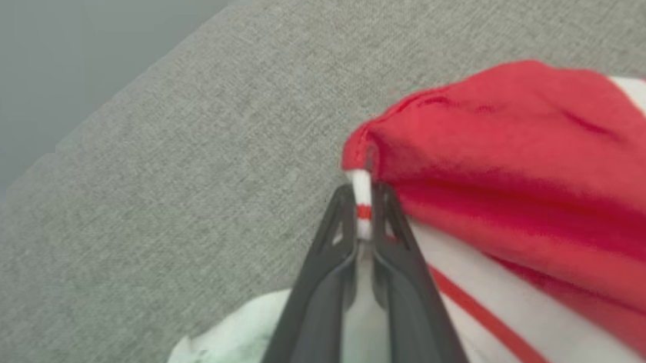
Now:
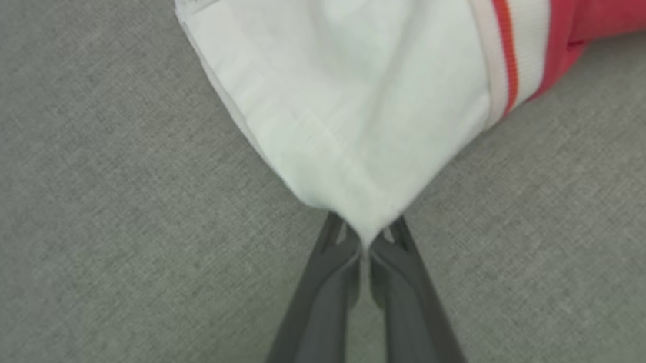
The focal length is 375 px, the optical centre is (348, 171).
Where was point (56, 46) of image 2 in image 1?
out of view
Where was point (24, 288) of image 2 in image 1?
out of view
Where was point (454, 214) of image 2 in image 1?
out of view
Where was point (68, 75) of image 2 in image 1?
out of view
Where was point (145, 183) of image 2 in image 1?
out of view
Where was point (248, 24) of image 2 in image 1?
out of view
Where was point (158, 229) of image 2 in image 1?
out of view
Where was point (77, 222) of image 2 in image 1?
out of view
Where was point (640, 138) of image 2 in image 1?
out of view
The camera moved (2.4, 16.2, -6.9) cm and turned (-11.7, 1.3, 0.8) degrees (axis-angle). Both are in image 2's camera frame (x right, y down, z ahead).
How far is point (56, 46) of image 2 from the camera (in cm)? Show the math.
In image 1: out of view, so can't triangulate
Depth ≈ 14.9 cm
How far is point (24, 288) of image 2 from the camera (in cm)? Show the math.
In image 1: out of view, so can't triangulate
Depth ≈ 13.0 cm
